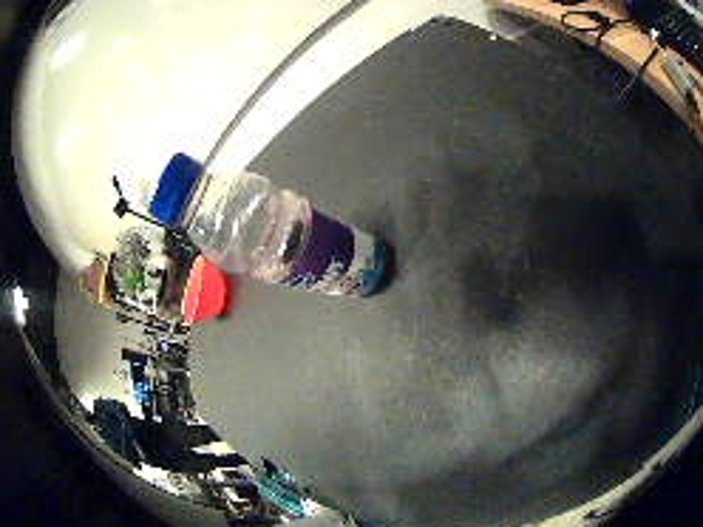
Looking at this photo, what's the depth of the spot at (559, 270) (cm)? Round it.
It's about 12 centimeters away.
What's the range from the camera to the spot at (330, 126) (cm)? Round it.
Estimated at 41 centimeters.
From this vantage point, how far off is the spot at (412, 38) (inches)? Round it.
About 12 inches from the camera.
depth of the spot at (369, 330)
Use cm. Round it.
That's 23 centimeters.
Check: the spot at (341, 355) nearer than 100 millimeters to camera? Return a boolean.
false
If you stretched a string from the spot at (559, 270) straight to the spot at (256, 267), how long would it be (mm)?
About 211 millimeters apart.
